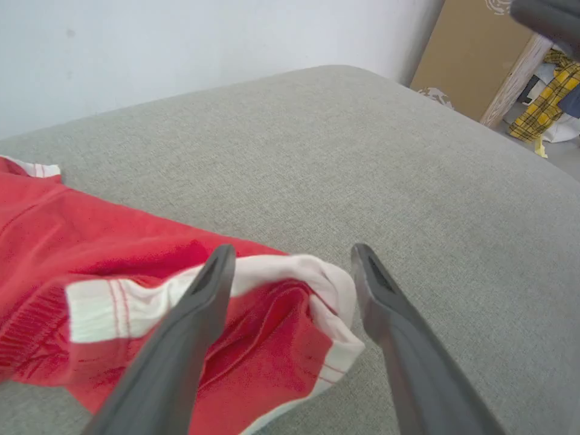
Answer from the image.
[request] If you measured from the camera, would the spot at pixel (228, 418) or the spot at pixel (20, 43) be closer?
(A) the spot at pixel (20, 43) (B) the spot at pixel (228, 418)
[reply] B
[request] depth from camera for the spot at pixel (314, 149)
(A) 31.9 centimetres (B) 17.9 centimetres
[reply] A
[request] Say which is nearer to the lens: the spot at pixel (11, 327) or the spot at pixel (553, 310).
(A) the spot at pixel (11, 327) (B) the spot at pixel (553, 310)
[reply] A
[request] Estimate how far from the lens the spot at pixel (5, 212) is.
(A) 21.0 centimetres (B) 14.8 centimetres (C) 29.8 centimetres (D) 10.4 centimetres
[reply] B
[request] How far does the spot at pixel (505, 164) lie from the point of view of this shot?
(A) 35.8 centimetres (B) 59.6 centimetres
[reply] A
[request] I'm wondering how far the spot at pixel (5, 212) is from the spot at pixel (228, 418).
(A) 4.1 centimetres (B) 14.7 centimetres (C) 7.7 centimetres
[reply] B
